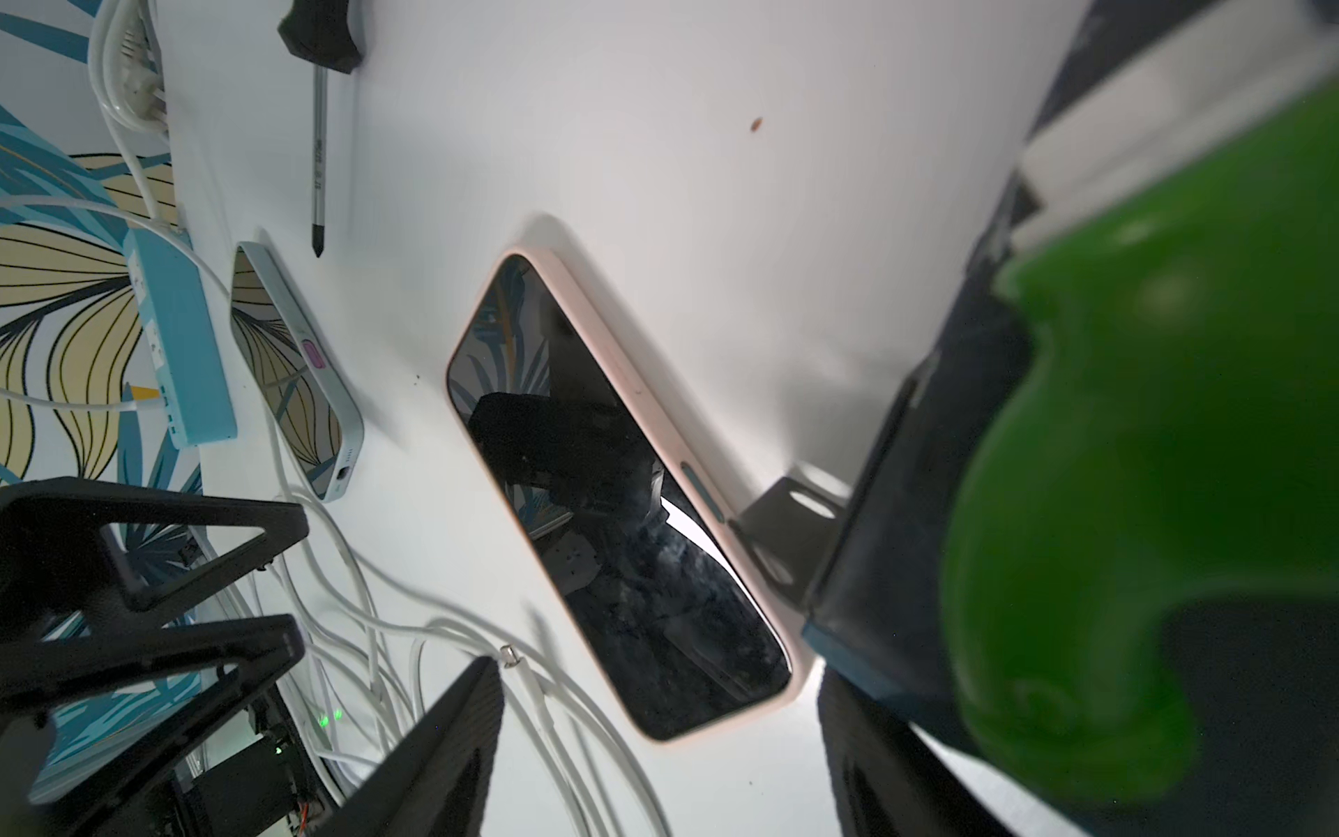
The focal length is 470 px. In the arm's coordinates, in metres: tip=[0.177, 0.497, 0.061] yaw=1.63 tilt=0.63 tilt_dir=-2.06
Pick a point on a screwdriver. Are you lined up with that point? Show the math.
Screwdriver: pixel (332, 50)
Where the gripper would land if it went straight down: (735, 596)
Error right in the image ≈ -0.170 m
Error up in the image ≈ 0.165 m
Image right, in the arm's axes = (cos(yaw), sin(yaw)) = (cos(1.63), sin(1.63)) = (-0.059, 0.998)
Image up, in the arm's axes = (-sin(yaw), cos(yaw)) = (-0.998, -0.059)
Move = error right × image right + error up × image up = -0.170 × (-0.059, 0.998) + 0.165 × (-0.998, -0.059) = (-0.155, -0.179) m
Target = tip + move = (0.177, 0.497) + (-0.155, -0.179) = (0.022, 0.318) m
Distance to move = √((-0.155)² + (-0.179)²) = 0.237 m
Lined up (within 0.02 m)? 0.237 ≥ 0.02, so no
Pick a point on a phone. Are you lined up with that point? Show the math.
Phone: pixel (314, 408)
Where the gripper would land if it went straight down: (735, 596)
Error right in the image ≈ -0.256 m
Error up in the image ≈ 0.025 m
Image right, in the arm's axes = (cos(yaw), sin(yaw)) = (cos(1.63), sin(1.63)) = (-0.059, 0.998)
Image up, in the arm's axes = (-sin(yaw), cos(yaw)) = (-0.998, -0.059)
Move = error right × image right + error up × image up = -0.256 × (-0.059, 0.998) + 0.025 × (-0.998, -0.059) = (-0.010, -0.257) m
Target = tip + move = (0.177, 0.497) + (-0.010, -0.257) = (0.167, 0.240) m
Distance to move = √((-0.010)² + (-0.257)²) = 0.257 m
Lined up (within 0.02 m)? 0.257 ≥ 0.02, so no
